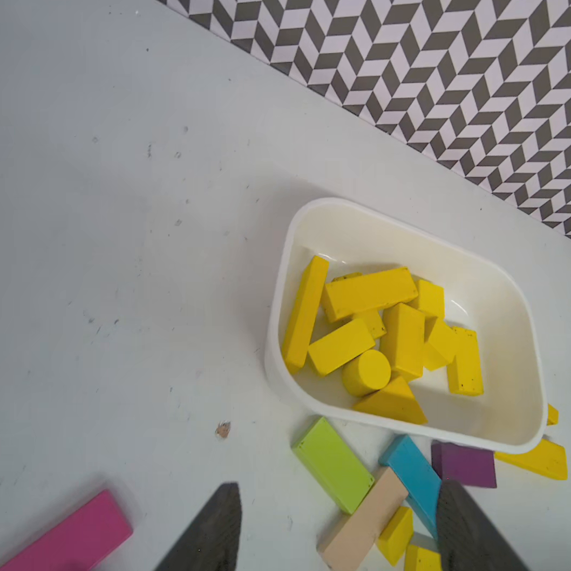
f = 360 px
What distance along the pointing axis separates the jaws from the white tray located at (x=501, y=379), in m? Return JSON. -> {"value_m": 0.215}
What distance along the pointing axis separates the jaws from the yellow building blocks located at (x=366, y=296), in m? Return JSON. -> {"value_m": 0.221}
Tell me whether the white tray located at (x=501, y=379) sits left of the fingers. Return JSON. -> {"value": false}
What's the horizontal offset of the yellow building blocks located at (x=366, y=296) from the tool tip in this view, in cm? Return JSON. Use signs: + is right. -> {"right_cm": 4.3}
